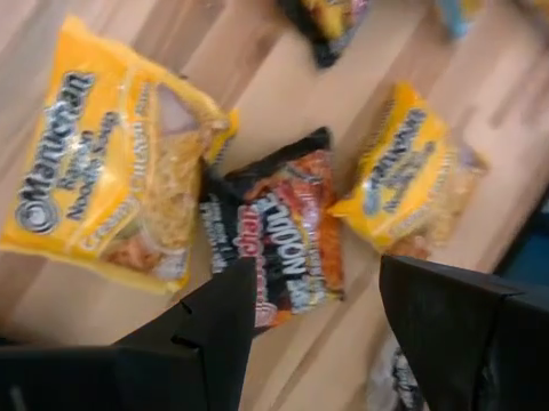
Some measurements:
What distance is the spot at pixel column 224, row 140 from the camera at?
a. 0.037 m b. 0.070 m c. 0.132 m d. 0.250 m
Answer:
d
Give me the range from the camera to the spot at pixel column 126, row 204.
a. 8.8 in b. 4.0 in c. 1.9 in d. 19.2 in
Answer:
a
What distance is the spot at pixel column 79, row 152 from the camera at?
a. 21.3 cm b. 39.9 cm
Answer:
a
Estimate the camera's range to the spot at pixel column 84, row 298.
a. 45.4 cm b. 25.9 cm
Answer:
b
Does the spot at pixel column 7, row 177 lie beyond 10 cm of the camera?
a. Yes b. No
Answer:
a
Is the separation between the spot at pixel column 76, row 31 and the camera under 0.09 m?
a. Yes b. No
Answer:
b
